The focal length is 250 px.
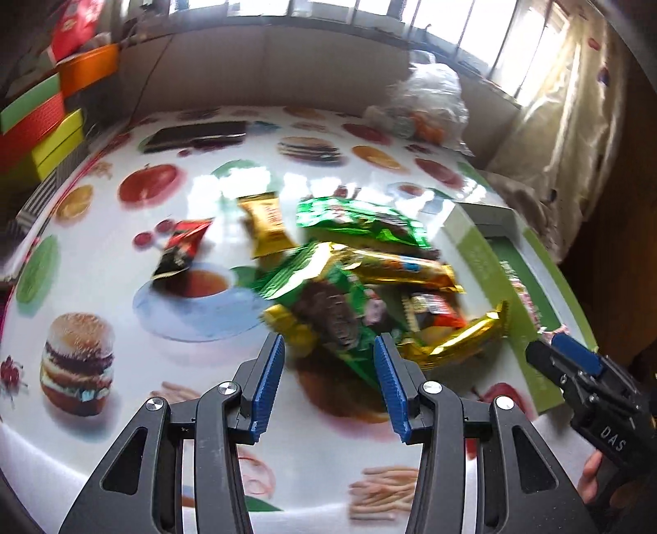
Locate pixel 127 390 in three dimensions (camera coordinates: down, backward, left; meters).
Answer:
(0.075, -0.114, 0.130)

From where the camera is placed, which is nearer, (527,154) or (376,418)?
(376,418)

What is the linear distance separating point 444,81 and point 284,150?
350 millimetres

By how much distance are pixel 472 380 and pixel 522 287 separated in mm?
126

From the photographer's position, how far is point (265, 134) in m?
0.34

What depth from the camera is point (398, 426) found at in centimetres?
7.1

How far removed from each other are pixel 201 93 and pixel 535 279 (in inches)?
27.42

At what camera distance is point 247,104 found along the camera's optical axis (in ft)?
1.42

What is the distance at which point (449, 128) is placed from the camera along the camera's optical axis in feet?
1.30

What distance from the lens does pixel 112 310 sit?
0.459 ft

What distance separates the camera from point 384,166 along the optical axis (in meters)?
0.34

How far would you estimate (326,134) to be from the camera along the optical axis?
1.233 ft

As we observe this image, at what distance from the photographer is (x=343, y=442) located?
0.13 meters

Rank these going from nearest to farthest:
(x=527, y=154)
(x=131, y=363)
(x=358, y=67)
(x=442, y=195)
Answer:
(x=131, y=363)
(x=442, y=195)
(x=358, y=67)
(x=527, y=154)

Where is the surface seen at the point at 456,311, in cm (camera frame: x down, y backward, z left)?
(3.0, -19.3, -11.0)

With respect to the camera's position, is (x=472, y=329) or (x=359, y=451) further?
(x=472, y=329)

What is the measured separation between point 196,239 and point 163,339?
0.271 feet

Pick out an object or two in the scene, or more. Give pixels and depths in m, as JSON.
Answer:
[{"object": "gold packet", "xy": [265, 224], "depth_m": 0.193}, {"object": "red-black packet", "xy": [181, 247], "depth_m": 0.167}, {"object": "green packet", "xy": [329, 312], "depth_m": 0.142}, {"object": "dark flat case", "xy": [197, 134], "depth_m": 0.300}]
